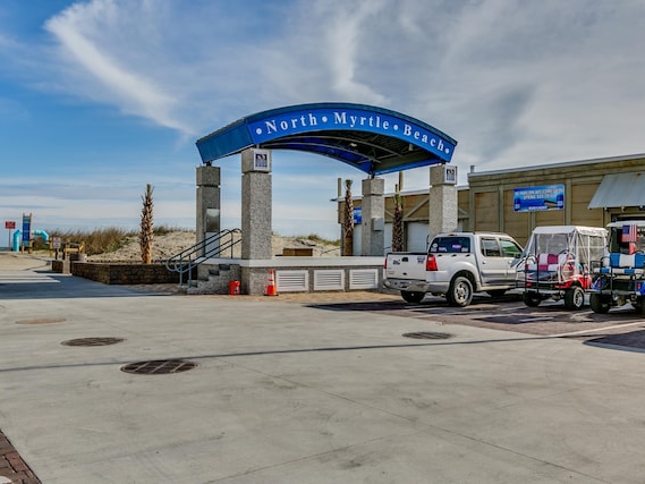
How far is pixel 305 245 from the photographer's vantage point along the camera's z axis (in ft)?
179

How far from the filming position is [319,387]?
6575 mm

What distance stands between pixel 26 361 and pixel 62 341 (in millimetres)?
1550

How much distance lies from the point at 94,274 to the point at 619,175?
2637 centimetres

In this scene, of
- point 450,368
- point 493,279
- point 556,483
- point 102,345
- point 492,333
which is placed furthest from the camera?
point 493,279

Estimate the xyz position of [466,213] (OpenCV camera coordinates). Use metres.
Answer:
(9.52, -1.88, 37.13)

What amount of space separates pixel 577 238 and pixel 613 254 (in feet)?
4.79

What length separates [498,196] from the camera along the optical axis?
35276mm

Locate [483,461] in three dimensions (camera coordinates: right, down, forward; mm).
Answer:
(1254, 1713, 4376)

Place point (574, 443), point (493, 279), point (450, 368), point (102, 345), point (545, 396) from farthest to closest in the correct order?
point (493, 279), point (102, 345), point (450, 368), point (545, 396), point (574, 443)

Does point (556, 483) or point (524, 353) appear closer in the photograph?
point (556, 483)

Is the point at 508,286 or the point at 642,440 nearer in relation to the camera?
the point at 642,440

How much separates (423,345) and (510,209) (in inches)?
1069

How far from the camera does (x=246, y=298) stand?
1724 cm

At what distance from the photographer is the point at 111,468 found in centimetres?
422

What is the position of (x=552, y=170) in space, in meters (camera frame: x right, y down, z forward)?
(13.32, -4.14, 32.47)

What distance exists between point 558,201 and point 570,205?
2.60ft

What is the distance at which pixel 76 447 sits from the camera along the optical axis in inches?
183

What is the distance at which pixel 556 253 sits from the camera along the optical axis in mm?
15489

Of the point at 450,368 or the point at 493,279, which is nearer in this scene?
the point at 450,368

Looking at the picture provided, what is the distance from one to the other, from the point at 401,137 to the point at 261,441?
1711cm

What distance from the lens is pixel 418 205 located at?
131 ft

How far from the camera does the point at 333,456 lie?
176 inches
